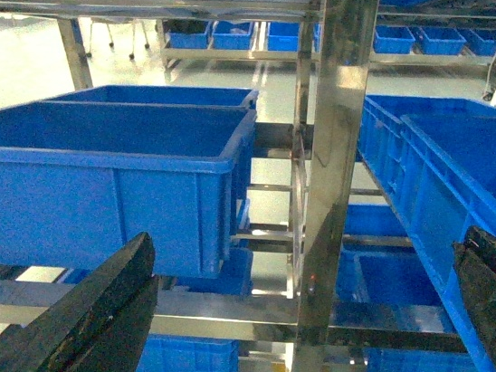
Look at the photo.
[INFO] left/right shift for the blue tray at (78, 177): 24.4 cm to the left.
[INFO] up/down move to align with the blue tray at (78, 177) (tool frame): 16.9 cm down.
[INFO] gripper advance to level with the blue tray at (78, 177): 29.5 cm.
